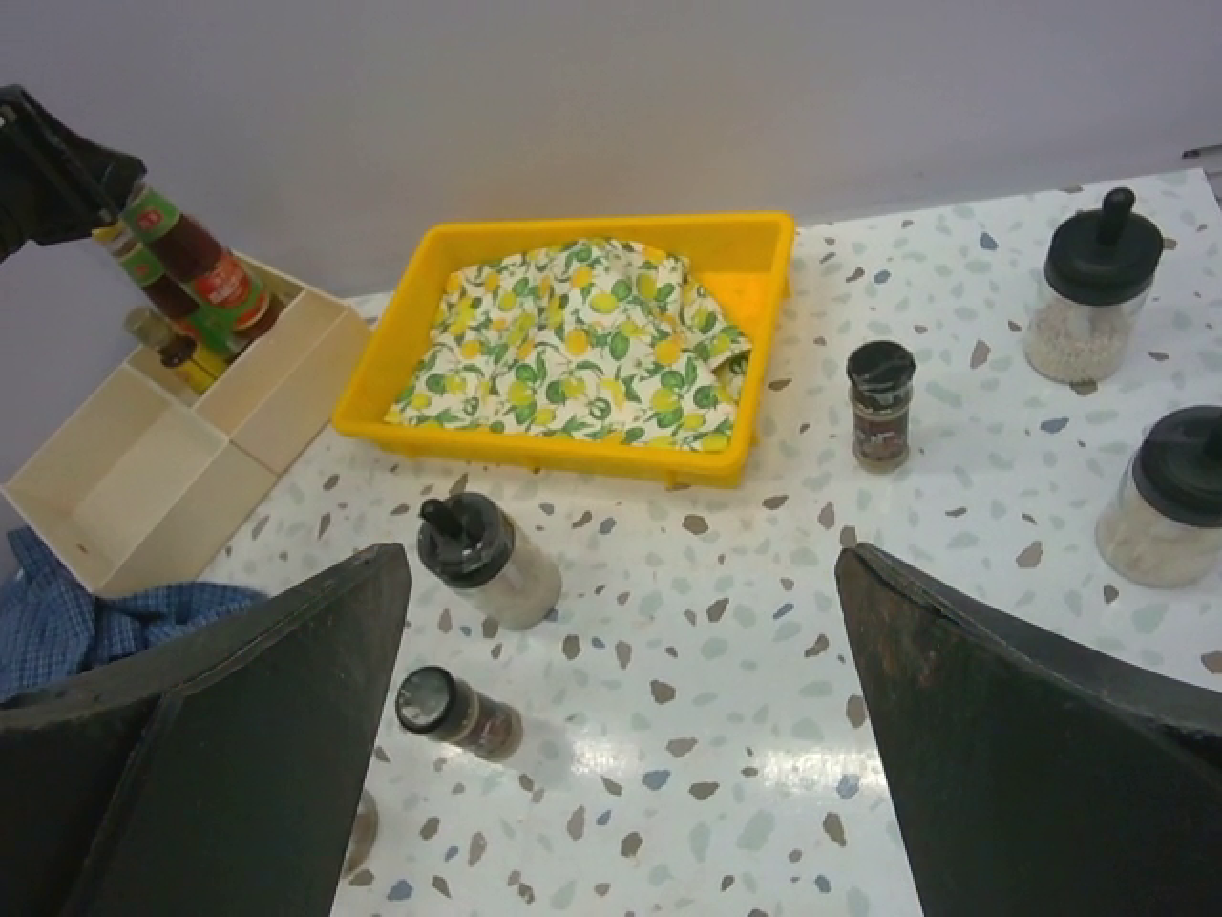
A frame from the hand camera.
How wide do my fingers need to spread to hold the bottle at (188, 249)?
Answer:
Roughly 4.9 cm.
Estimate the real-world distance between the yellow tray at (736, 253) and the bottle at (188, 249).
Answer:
Roughly 48.4 cm.
